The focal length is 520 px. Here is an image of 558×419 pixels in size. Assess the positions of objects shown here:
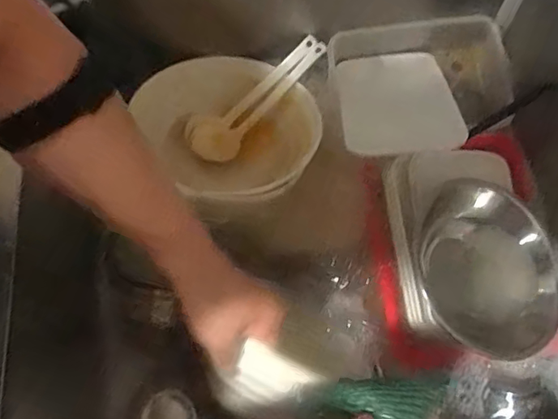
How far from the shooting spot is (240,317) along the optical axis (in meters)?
0.412

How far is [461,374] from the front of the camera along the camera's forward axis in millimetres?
546

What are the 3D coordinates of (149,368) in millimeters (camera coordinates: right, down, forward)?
(-133, 163, 546)

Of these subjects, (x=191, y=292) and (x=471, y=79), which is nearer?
(x=191, y=292)

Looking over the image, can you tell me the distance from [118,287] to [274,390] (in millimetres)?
201

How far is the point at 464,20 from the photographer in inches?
25.86

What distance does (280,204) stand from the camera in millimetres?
642

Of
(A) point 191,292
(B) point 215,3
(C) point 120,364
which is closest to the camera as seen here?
(A) point 191,292

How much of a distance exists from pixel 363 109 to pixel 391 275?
0.196m

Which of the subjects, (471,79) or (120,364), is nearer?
(120,364)

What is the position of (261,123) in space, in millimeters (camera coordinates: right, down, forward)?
(-22, -110, 677)

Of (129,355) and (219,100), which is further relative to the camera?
(219,100)

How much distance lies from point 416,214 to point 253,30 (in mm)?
296

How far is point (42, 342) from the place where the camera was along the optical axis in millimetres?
515

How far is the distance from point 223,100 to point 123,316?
1.016 feet

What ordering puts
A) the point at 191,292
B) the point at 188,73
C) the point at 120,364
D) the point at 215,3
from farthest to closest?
the point at 188,73, the point at 215,3, the point at 120,364, the point at 191,292

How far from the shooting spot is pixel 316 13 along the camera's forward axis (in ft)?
2.091

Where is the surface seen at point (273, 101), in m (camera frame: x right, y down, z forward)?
(-0.006, -0.138, 0.675)

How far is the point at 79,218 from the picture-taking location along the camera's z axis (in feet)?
1.745

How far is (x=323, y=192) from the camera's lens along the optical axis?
0.625m

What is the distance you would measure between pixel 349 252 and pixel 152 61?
0.338 m

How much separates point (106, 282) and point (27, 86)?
0.271 metres

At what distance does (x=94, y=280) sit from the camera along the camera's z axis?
1.772ft
